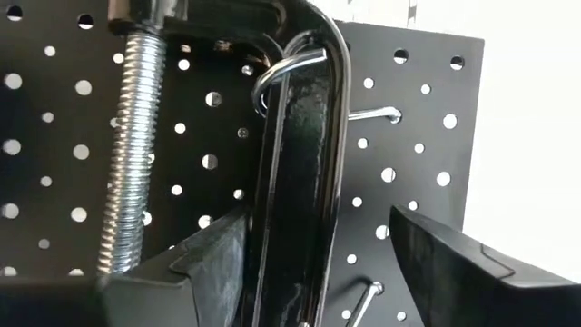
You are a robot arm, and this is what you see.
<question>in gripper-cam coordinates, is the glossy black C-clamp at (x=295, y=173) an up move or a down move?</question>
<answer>up</answer>
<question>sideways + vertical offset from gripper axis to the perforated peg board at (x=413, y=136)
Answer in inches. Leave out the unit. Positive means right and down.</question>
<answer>(1.7, -0.9)</answer>
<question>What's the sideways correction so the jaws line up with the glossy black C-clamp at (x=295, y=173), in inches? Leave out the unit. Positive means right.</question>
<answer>-0.4</answer>
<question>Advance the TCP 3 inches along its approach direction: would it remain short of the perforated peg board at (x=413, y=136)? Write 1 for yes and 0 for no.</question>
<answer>0</answer>
